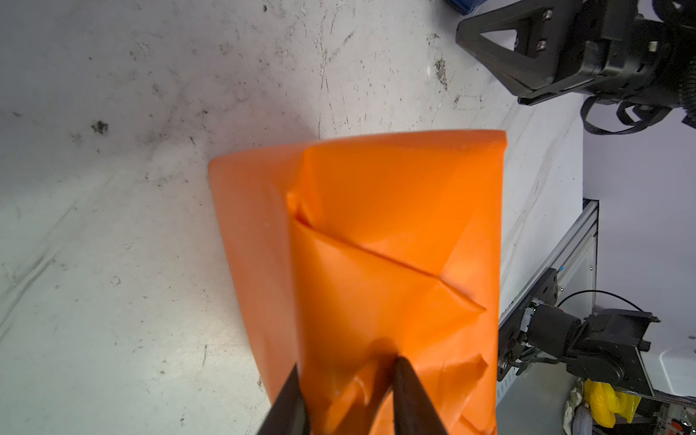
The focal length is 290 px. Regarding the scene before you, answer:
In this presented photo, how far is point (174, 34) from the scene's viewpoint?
15.1cm

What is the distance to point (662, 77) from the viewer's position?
0.220m

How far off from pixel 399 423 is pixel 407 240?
0.142 feet

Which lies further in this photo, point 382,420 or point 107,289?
point 107,289

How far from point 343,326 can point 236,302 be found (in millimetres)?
142

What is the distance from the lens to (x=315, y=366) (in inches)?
2.87

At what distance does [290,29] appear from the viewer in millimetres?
183

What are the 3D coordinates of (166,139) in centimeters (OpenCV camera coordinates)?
(-9.7, -3.9, 15.6)

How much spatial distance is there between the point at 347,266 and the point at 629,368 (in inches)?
17.59

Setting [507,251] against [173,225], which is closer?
[173,225]

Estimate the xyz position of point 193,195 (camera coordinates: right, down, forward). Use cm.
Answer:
(-8.9, -1.2, 16.8)

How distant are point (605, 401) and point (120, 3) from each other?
96.6 cm

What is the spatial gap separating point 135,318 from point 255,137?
0.117 m

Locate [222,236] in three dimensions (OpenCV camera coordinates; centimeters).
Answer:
(-7.6, 1.0, 17.7)

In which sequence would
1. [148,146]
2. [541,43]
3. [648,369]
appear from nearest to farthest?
[148,146] < [541,43] < [648,369]

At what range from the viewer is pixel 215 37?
16.1cm

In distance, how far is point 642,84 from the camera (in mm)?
222

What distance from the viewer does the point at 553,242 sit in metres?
0.484

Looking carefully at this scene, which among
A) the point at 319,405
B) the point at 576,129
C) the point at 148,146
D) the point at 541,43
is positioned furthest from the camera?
the point at 576,129

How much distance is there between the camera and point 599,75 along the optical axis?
20.0 centimetres

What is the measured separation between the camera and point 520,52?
246 millimetres

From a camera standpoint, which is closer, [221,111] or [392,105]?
[221,111]

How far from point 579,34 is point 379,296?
0.255 metres
